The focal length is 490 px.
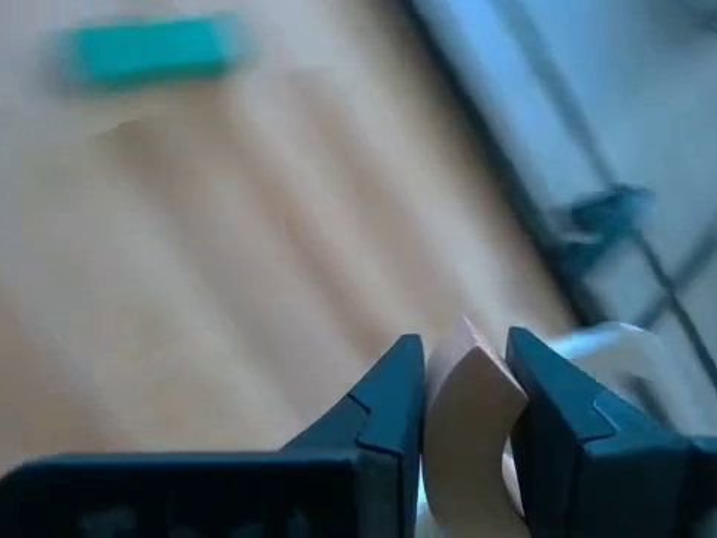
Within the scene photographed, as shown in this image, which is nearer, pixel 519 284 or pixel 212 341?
pixel 212 341

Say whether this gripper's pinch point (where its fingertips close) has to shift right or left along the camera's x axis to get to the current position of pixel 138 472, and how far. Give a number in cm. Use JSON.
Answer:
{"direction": "left", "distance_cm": 3.9}

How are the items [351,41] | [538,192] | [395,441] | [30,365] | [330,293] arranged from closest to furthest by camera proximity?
[395,441], [30,365], [330,293], [351,41], [538,192]

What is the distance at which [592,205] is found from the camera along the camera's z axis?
0.342m

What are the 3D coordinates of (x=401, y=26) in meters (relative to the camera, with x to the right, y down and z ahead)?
(0.029, -0.162, 0.321)

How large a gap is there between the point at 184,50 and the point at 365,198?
11.5 centimetres

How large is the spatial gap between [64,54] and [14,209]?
0.075m

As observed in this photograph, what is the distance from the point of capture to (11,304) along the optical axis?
0.205m

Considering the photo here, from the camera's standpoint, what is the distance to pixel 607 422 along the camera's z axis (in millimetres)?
62

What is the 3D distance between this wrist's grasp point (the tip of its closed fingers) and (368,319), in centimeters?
16.0

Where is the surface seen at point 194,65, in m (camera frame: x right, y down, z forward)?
(-0.078, -0.099, 0.245)

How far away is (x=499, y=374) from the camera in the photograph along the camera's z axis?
8.1 cm

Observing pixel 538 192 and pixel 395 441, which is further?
pixel 538 192

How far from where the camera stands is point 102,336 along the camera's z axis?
0.215 meters

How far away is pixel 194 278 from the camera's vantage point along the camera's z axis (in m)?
0.235

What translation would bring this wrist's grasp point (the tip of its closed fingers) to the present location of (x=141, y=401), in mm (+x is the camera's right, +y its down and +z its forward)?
(-114, 37, 108)

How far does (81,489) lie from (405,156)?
27.9cm

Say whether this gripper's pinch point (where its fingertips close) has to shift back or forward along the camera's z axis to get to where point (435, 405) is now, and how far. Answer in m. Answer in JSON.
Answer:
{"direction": "back", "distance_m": 0.027}

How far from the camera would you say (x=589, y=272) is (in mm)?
298

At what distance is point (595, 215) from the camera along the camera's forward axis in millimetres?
332

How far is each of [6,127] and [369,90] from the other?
0.592 ft

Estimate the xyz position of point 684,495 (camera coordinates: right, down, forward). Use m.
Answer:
(0.027, 0.019, 0.037)

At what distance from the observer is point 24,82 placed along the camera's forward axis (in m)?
0.225

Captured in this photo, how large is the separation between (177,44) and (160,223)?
87 millimetres

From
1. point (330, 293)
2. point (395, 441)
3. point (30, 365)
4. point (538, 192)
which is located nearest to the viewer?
point (395, 441)

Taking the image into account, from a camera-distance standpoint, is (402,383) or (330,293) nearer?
(402,383)

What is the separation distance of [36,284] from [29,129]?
6.7 cm
